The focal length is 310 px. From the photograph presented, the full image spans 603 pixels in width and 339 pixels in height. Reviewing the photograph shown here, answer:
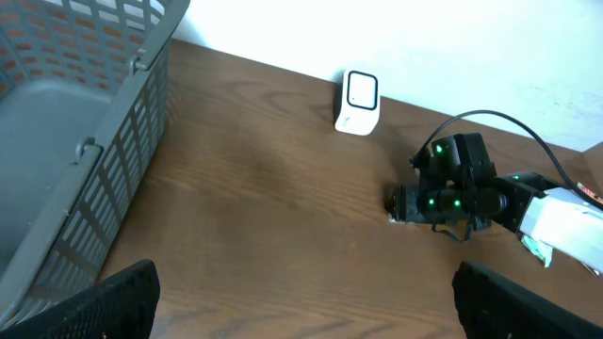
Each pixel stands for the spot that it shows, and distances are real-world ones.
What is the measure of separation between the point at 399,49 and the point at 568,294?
64.2cm

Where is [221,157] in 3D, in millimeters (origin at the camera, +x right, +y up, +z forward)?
(-152, 22, 570)

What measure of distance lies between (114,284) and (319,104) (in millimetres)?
656

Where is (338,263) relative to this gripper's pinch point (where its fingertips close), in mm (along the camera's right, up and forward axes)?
(62, -131, 443)

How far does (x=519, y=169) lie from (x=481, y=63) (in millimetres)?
317

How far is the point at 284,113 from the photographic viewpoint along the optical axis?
662mm

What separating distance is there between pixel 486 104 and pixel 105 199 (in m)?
0.848

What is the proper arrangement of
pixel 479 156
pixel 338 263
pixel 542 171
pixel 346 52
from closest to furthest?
pixel 479 156 → pixel 338 263 → pixel 346 52 → pixel 542 171

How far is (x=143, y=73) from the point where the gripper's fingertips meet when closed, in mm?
271

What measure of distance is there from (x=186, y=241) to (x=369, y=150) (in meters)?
0.419

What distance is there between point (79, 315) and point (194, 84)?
2.053 feet

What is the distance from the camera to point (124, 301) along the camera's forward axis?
0.083 meters

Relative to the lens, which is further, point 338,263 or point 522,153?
point 522,153

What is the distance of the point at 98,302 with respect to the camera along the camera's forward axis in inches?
2.88

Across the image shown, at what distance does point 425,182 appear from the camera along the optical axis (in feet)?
1.745

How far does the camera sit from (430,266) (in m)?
0.589

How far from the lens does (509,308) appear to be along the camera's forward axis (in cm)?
6.8

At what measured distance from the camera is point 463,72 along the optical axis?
2.315 feet

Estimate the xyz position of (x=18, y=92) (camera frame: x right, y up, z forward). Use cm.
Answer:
(-46.1, 12.4, 48.9)

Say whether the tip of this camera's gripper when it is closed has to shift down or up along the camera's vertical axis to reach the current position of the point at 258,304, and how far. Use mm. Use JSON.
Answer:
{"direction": "down", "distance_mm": 174}

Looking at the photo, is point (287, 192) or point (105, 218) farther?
point (287, 192)

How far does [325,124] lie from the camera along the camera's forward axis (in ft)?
2.230

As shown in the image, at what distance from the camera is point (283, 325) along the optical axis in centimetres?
46.6

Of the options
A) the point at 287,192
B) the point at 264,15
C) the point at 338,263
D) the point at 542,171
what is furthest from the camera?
the point at 542,171

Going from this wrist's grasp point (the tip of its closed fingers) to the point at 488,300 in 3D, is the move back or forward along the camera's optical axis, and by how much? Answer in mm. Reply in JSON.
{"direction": "back", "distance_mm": 20}

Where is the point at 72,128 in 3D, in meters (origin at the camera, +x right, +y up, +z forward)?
(-0.380, 0.067, 0.497)

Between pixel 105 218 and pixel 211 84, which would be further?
pixel 211 84
